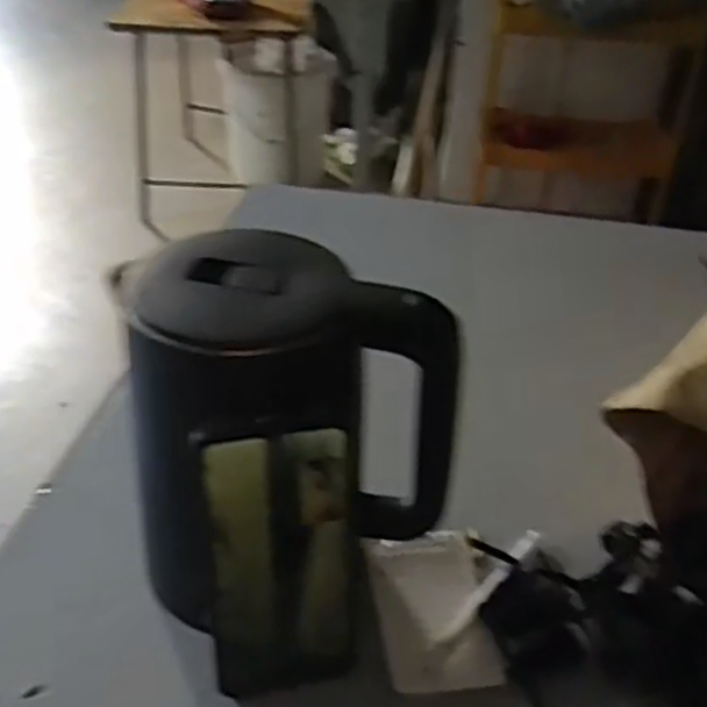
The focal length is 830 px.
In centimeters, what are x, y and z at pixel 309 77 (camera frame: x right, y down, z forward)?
(-13.0, -82.4, 247.6)

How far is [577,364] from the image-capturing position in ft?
2.363

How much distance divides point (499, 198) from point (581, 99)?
12.24 inches

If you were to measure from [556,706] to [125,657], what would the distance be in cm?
25.3

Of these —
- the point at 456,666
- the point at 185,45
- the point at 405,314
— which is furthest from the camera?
the point at 185,45

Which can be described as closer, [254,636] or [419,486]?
[254,636]

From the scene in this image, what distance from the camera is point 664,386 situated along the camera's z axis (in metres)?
0.519

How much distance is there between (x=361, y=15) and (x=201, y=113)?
2.809ft

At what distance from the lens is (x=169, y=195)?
2.243 metres

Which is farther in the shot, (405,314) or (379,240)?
(379,240)

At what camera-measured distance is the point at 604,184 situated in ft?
6.487

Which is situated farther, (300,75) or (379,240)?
(300,75)

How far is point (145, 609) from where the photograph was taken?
0.516m

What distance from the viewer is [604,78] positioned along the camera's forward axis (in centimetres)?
188.2

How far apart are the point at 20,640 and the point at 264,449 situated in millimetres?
218

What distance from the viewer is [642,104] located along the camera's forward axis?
1.853 metres

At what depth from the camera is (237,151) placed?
2.455 metres

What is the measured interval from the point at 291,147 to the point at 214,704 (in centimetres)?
197.2

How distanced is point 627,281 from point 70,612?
700mm

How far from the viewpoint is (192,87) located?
2722 mm

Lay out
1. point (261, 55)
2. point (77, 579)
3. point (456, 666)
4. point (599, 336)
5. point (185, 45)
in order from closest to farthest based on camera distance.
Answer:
point (456, 666)
point (77, 579)
point (599, 336)
point (261, 55)
point (185, 45)

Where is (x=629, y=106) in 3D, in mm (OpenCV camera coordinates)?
(625, -559, 1876)

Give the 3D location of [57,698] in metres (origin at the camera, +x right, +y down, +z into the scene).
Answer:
(-0.169, 0.197, 0.469)
